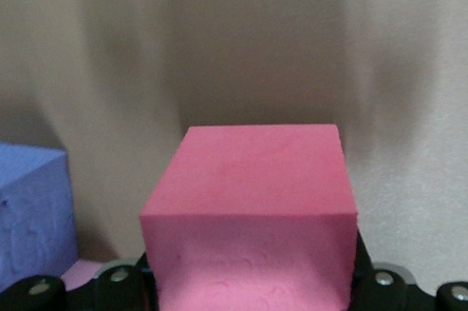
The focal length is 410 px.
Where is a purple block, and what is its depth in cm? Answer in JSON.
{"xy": [12, 232], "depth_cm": 16.8}
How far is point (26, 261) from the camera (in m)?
0.177
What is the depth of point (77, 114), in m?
0.191
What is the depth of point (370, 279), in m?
0.115
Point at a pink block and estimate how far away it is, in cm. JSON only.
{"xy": [248, 218], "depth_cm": 11.0}
